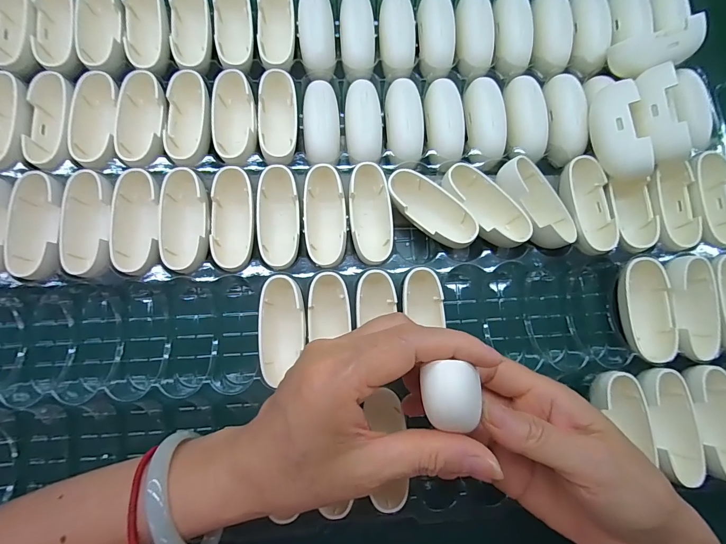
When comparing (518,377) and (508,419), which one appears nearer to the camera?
(508,419)

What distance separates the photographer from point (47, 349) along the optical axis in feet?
0.827

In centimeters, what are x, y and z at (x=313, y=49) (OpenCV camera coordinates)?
(-3.7, -16.5, 27.6)

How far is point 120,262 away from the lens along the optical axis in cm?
23.8

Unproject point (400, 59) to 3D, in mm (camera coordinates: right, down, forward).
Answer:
(29, -164, 287)

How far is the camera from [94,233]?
0.255 metres

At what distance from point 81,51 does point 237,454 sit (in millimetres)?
297

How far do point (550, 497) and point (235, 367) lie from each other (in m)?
0.204

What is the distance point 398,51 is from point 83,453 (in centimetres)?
35.9

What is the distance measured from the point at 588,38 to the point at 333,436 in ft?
1.119

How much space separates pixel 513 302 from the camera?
0.273 m

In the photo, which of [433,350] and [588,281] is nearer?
[433,350]

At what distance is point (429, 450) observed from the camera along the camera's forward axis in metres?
0.160

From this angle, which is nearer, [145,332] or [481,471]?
[481,471]

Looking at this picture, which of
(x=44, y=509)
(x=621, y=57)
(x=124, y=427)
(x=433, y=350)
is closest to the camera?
(x=433, y=350)

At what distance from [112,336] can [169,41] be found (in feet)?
0.706

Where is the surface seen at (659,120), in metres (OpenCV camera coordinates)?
(0.202, -0.103, 0.254)

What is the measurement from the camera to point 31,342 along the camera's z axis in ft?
0.828

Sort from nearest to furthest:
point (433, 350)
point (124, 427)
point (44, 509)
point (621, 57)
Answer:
point (433, 350) → point (44, 509) → point (124, 427) → point (621, 57)

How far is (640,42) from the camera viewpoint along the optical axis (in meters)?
0.269

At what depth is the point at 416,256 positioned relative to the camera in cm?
27.4

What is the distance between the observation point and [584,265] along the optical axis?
0.907 feet

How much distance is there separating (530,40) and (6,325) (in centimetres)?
43.1
